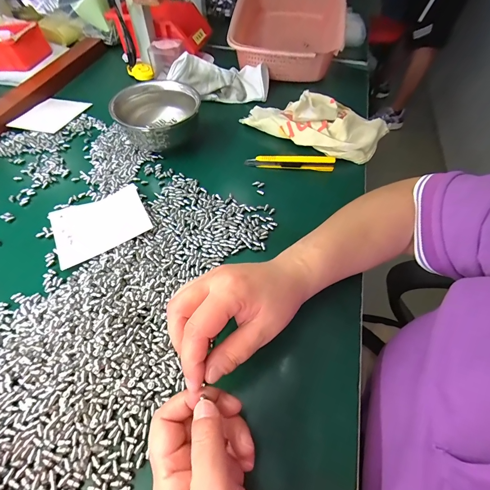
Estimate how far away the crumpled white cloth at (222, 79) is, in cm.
51.2
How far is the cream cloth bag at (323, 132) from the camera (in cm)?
43.8
